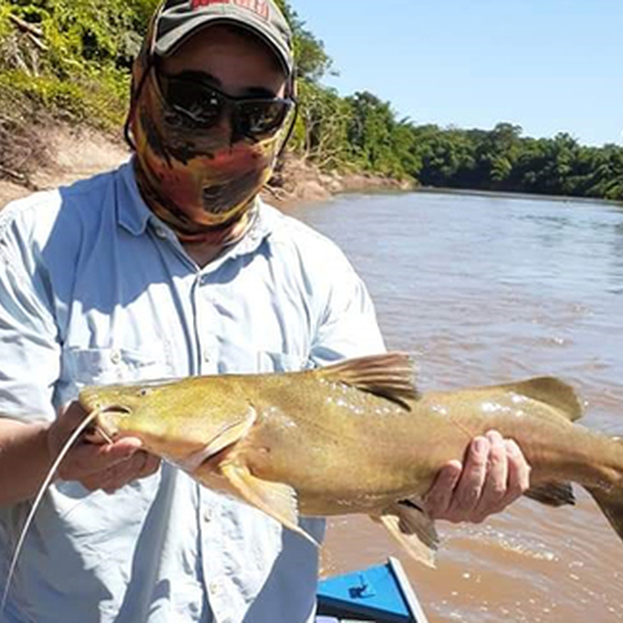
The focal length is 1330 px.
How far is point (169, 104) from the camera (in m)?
1.54
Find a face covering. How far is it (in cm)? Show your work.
Pixel: (196, 167)
Edge pixels: (133, 104), (246, 223)
Span in pixels = sqrt((246 - 133)^2 + (223 - 104)^2) = 164 px
Real span: about 19.4 cm
Depth = focal length * real span / span in pixels = 1330 * 19.4 / 164 = 157.3 cm
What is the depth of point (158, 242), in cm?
155.3
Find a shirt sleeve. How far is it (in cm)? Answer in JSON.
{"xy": [4, 332], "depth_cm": 143.8}
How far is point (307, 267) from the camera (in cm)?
159.8
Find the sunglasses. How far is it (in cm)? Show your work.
Pixel: (219, 104)
Edge pixels: (158, 91), (284, 119)
Span in pixels = sqrt((284 - 158)^2 + (119 - 91)^2) = 129 px
Real span: about 15.0 cm
Depth = focal length * real span / span in pixels = 1330 * 15.0 / 129 = 154.7 cm
